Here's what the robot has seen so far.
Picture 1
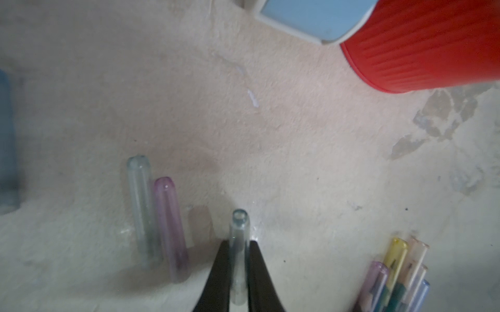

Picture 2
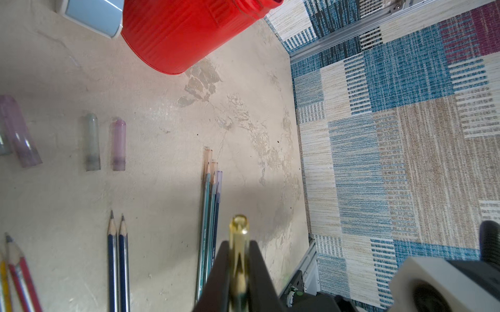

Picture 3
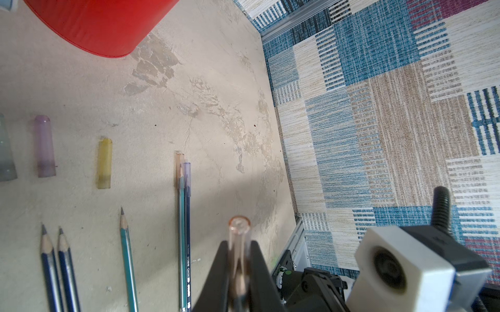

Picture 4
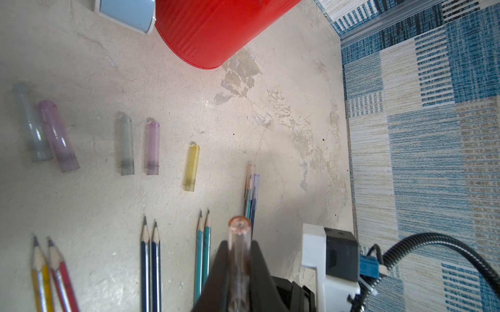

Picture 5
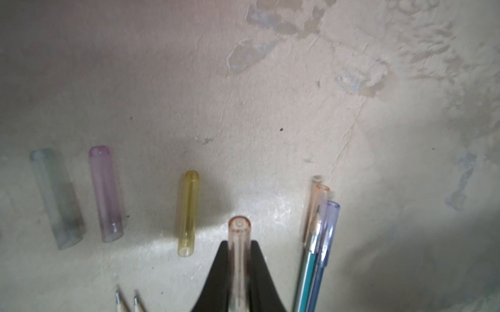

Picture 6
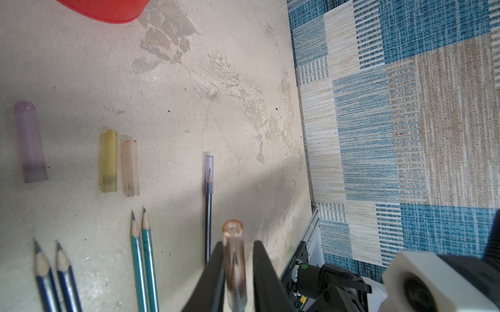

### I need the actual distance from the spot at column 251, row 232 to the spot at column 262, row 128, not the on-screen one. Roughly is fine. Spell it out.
One hundred ninety-five millimetres.

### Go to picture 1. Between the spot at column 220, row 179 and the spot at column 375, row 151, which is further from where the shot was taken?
The spot at column 375, row 151.

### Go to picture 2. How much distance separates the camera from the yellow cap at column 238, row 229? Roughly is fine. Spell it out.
Seventy-eight millimetres.

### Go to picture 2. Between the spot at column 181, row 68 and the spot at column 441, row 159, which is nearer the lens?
The spot at column 181, row 68.

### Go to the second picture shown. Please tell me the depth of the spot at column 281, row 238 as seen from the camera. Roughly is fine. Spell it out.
Four hundred forty-eight millimetres.

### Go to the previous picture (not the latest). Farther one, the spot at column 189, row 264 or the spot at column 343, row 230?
The spot at column 343, row 230.

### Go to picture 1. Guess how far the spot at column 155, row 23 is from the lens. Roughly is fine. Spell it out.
Sixty-nine millimetres.

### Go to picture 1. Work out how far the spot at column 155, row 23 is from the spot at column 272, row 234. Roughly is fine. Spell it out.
One hundred eight millimetres.

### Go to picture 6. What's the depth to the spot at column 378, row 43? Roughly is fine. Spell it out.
Five hundred eleven millimetres.

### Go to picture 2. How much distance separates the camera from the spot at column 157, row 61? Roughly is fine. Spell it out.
Two hundred five millimetres.

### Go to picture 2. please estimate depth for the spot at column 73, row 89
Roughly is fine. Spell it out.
One hundred fifty-three millimetres.

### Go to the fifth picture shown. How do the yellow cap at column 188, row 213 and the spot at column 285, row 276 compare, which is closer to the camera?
The yellow cap at column 188, row 213.

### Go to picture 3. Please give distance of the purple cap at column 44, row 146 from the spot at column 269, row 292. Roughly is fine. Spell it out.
One hundred ninety-eight millimetres.

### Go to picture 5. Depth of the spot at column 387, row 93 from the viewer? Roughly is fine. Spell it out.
One hundred thirty-six millimetres.

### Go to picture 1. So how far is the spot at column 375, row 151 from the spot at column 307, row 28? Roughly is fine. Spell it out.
Eighty-six millimetres.

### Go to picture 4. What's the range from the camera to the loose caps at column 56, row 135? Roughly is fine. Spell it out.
One hundred twenty-five millimetres.

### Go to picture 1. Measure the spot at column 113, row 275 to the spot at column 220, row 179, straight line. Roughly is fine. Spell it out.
Sixty-one millimetres.

